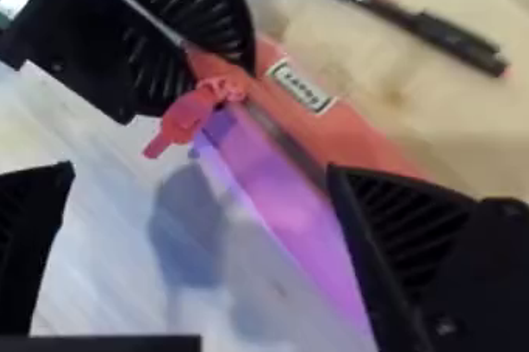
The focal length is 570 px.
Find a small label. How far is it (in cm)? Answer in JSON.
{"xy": [309, 95], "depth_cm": 29.5}
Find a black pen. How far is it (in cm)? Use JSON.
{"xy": [433, 30], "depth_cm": 31.6}
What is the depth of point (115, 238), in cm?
36.6
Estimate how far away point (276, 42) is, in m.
0.314
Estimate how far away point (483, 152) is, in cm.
31.7
